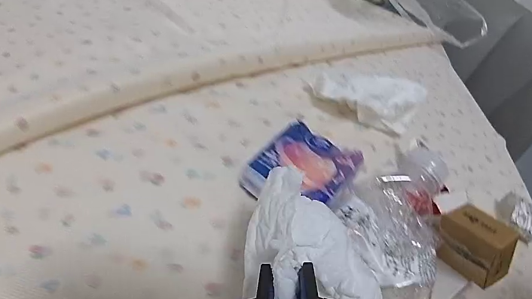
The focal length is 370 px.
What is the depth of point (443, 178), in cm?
22.2
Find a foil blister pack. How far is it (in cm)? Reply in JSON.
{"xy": [526, 218], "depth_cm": 26.6}
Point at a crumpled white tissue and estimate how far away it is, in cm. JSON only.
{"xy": [314, 254], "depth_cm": 12.8}
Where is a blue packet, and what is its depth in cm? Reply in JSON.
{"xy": [314, 165], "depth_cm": 22.4}
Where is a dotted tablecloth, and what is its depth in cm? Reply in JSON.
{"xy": [45, 188], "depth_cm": 16.9}
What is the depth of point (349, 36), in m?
0.405
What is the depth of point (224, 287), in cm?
17.1
